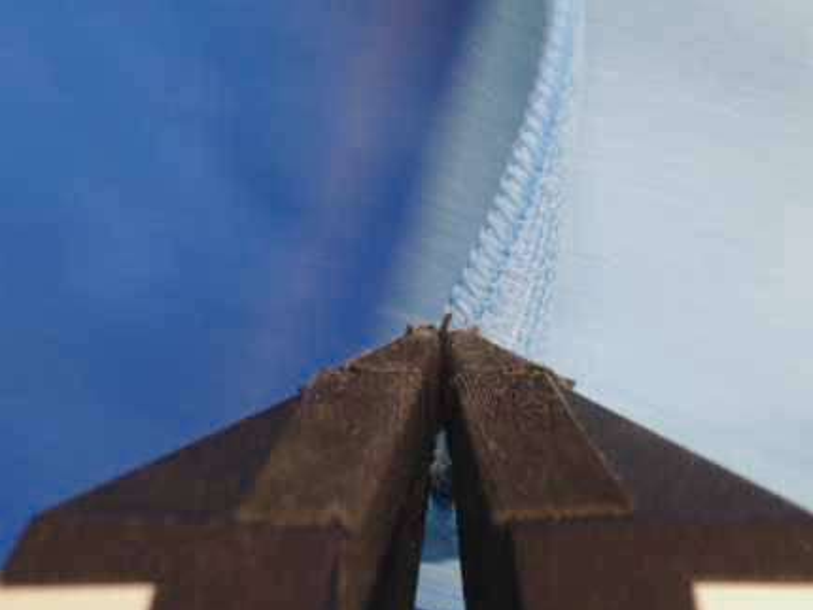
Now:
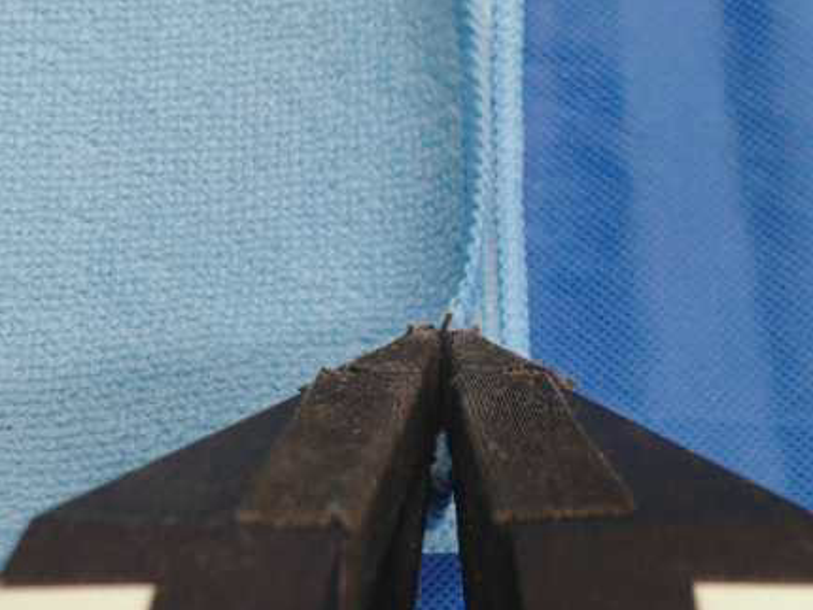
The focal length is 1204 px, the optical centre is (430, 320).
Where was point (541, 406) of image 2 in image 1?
on the gripper
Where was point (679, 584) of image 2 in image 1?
on the gripper
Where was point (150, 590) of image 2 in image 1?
on the gripper
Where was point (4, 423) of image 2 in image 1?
out of view
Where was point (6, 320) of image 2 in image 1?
out of view
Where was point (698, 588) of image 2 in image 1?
on the gripper
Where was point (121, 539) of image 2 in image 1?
on the gripper
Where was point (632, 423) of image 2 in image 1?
on the gripper
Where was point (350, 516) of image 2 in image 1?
on the gripper
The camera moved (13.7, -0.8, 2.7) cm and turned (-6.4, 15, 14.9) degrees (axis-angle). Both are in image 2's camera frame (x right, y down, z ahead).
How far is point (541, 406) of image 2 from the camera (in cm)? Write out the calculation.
Match in image 1: it moves with the camera, so can't triangulate
Depth ≈ 12.3 cm
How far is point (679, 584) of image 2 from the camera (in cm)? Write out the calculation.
Match in image 1: it moves with the camera, so can't triangulate
Depth ≈ 8.4 cm
